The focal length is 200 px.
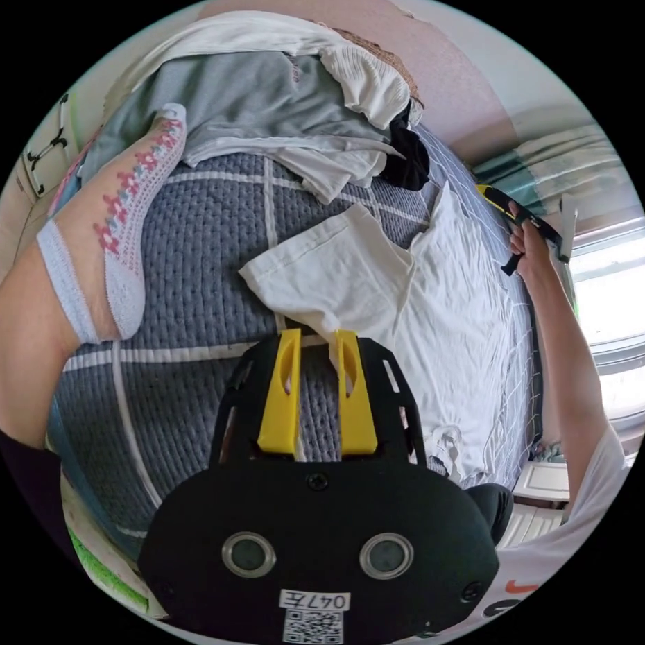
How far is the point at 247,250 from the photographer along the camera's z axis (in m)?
0.190

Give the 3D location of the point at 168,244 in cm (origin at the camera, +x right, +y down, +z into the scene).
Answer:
(-15.6, -8.1, 15.2)

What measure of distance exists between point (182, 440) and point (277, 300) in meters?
0.171

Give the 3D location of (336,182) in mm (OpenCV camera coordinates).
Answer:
(20, -197, 236)

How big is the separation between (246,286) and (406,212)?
33.6 centimetres

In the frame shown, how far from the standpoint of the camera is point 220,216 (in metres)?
0.179

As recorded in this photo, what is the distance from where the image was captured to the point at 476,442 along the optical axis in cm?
39.2

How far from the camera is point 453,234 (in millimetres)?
397

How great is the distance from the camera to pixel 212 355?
16.3 cm

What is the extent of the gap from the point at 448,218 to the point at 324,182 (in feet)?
1.205

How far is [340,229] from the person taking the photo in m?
0.246

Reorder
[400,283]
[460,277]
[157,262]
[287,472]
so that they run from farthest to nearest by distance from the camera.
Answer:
[460,277]
[400,283]
[157,262]
[287,472]

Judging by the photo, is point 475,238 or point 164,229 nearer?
point 164,229

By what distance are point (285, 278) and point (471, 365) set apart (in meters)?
0.451

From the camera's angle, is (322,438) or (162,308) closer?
(162,308)

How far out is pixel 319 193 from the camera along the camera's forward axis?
229 mm

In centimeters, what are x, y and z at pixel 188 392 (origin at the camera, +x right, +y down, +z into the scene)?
(-12.4, 6.4, 14.7)

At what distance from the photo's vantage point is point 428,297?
31.5 centimetres

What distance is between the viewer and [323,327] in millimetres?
196

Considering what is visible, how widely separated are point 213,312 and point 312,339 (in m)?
0.105

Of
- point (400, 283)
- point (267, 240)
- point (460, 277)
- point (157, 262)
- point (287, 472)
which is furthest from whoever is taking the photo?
point (460, 277)

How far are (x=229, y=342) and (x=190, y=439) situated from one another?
4.16 inches

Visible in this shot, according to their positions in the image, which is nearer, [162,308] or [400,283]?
[162,308]
